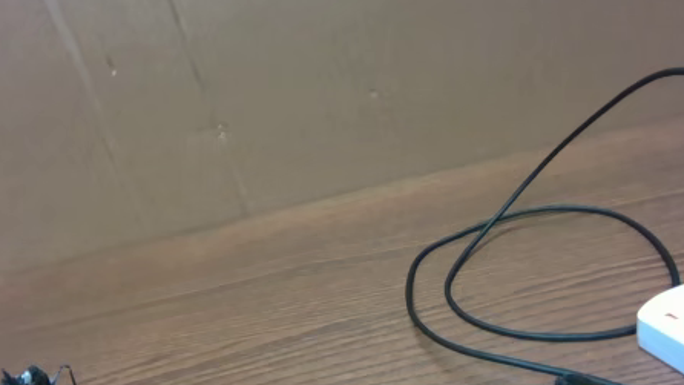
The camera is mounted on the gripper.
- How far away does the charger near (491, 221) sit from the point where this was shot?
- 46.7 cm
- Tell me the distance from the viewpoint to the spot at pixel (195, 201).
- 64.9 cm
- Is the spot at pixel (341, 344) further away from the camera than the spot at pixel (32, 157)? True or false?
- false
- distance from camera to the spot at pixel (101, 169)?
- 63.5 cm
- How far apart are the charger near (491, 221) and the spot at pixel (195, 201) in real space, point to point?
- 37.9 cm
- Guess how far the spot at pixel (591, 259) is from the lens.
- 39.7 cm
- Could you work out the distance between the spot at pixel (341, 344) and the spot at pixel (362, 316)?
- 3.4 cm
- For this image, determine the depth of the spot at pixel (562, 299).
- 36.6 cm
